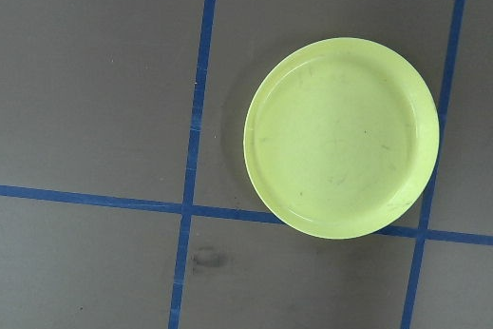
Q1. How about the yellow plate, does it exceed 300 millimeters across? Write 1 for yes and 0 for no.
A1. 0

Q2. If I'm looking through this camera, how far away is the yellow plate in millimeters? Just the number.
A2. 418

